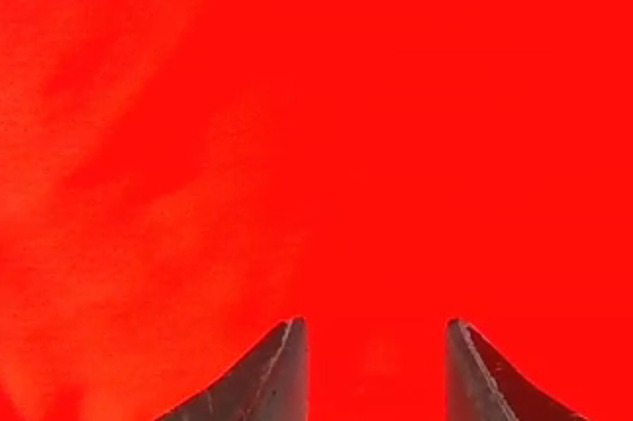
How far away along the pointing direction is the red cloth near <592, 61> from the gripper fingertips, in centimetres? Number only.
8.5
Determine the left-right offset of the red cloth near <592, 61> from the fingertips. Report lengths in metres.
right by 0.057
